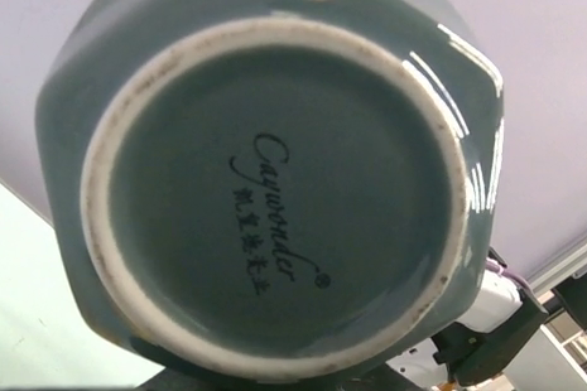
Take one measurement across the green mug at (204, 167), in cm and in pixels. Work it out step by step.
Physical size ~ 6.5 cm
Edge pixels: (43, 167), (498, 167)
Size in the image = 498 - 43 = 455 px
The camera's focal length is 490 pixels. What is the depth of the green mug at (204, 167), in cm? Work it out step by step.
Distance = focal length * physical size / size in the image = 490 * 6.5 / 455 = 7.0 cm
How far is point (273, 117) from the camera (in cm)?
6.4
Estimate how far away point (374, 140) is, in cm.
6.5
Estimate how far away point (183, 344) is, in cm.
7.2
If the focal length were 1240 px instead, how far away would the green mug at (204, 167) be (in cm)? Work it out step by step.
Distance = focal length * physical size / size in the image = 1240 * 6.5 / 455 = 17.7 cm
